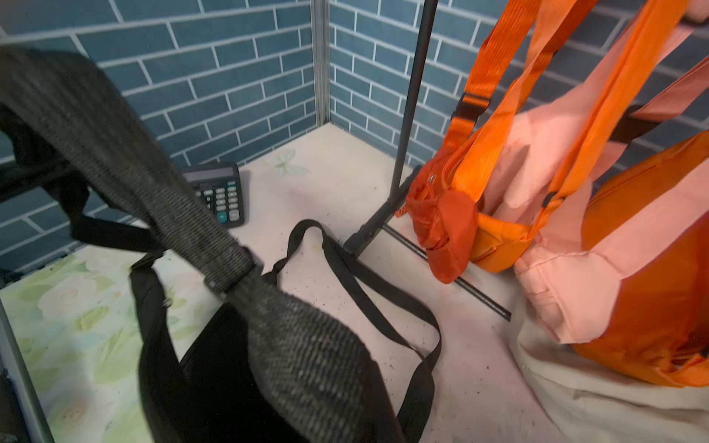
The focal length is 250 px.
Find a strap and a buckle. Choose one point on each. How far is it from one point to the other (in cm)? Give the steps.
Strap: at (503, 42), depth: about 28.8 cm
Buckle: at (469, 111), depth: about 34.8 cm
Gap in the image plane: about 5.1 cm
Depth gap = 34.8 - 28.8 = 6.0 cm
Total distance = sqrt(gap in the image plane^2 + depth gap^2) = sqrt(5.1^2 + 6.0^2) = 7.9 cm
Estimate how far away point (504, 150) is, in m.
0.279
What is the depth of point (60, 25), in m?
0.328
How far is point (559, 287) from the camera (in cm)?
26.2
